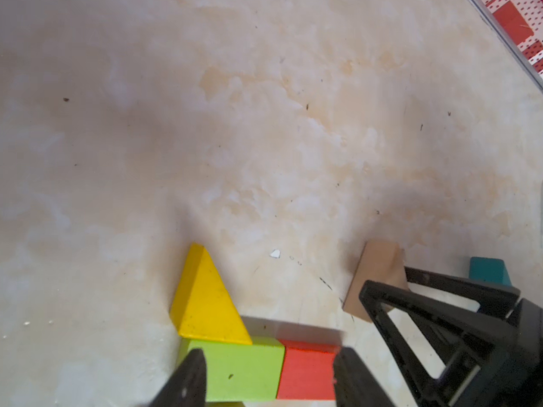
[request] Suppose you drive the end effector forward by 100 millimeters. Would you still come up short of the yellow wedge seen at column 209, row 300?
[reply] No.
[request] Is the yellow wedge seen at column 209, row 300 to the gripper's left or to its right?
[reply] Left.
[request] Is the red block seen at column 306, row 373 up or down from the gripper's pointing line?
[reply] Down.
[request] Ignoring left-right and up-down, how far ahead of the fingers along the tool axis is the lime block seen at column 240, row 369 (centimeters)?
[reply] 4.4 centimeters.
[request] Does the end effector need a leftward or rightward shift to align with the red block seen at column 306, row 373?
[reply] Right.
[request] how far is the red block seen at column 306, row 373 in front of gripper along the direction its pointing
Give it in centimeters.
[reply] 5.6 centimeters.
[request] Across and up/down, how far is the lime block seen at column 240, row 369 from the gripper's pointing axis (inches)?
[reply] Left by 0.7 inches / down by 2.6 inches.
